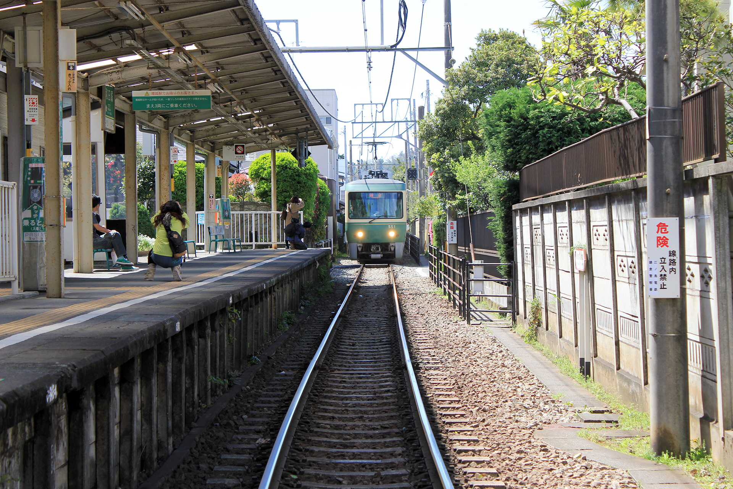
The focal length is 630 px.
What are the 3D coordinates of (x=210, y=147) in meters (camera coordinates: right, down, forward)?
(-4.36, -2.71, 17.73)

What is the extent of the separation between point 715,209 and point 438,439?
8.76 feet

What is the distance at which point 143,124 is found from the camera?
13.0 meters

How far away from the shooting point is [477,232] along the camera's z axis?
16.8 metres

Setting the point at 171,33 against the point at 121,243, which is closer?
the point at 171,33

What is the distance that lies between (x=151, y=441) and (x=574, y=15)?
307 inches

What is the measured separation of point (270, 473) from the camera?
162 inches

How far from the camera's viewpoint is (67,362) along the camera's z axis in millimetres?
3336

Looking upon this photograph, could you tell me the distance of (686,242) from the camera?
4879 mm

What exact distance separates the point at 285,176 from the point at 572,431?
20.9 metres

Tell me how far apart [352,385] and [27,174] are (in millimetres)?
4340

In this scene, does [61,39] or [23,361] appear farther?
[61,39]

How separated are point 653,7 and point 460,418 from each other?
3.73m

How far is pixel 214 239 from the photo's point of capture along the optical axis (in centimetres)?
1584

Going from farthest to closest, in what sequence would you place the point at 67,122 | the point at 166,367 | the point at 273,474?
the point at 67,122 > the point at 166,367 > the point at 273,474

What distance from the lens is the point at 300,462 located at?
183 inches

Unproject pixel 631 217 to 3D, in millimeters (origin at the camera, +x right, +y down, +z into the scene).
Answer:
(2486, -249, 5934)

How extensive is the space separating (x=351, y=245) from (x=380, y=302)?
32.8 feet

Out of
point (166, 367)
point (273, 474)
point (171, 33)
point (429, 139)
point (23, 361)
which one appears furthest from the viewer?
point (429, 139)

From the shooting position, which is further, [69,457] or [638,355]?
[638,355]

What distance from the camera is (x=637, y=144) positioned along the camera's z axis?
20.2 ft

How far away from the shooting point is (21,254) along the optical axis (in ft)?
23.8

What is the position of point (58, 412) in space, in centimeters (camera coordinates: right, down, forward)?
(-165, 90, 339)
